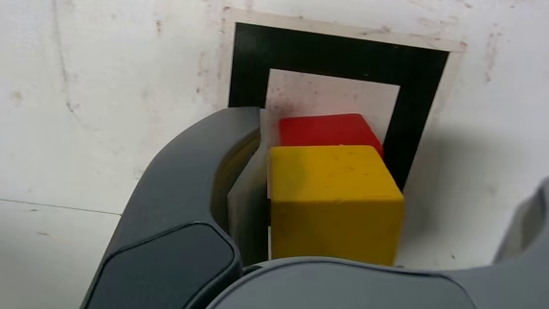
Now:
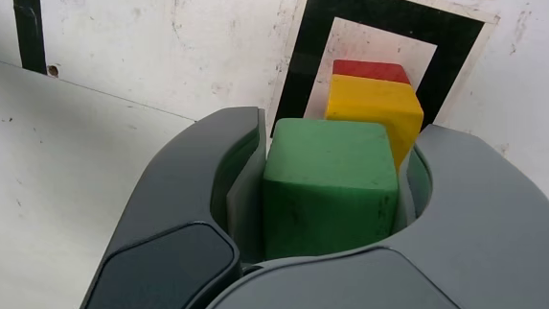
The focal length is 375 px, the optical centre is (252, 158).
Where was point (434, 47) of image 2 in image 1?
[396, 88]
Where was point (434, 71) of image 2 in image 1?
[401, 115]
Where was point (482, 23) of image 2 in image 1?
[447, 53]
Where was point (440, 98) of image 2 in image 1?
[413, 144]
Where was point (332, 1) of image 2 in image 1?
[264, 50]
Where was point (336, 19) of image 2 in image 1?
[273, 71]
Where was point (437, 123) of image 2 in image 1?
[414, 173]
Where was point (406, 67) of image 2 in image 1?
[367, 116]
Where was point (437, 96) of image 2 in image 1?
[409, 142]
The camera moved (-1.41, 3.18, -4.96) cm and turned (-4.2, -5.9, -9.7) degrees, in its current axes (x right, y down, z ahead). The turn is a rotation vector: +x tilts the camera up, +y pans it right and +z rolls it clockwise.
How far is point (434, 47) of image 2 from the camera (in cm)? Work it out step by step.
Match in image 1: (396, 88)
Lens distortion: small
Without the rotation = (396, 88) rotated by (4.2, 5.9, 9.7) degrees = (458, 86)
Shift in y = 86 - 47 = 39 px
Pixels from centre = 86 - 158 = -72 px
Depth = (focal length × move down - pixels from centre × move ahead) / shift = (375 × 3.18 - (-72) × (-4.96)) / 39 = (1192.5 - 357.12) / 39 = 835.38 / 39 = 21.4 cm
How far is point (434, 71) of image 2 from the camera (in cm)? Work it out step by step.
Match in image 1: (401, 115)
Lens distortion: small
Without the rotation = (401, 115) rotated by (4.2, 5.9, 9.7) degrees = (457, 115)
Shift in y = 115 - 71 = 44 px
Pixels from centre = 115 - 158 = -43 px
Depth = (focal length × move down - pixels from centre × move ahead) / shift = (375 × 3.18 - (-43) × (-4.96)) / 44 = (1192.5 - 213.28) / 44 = 979.22 / 44 = 22.3 cm
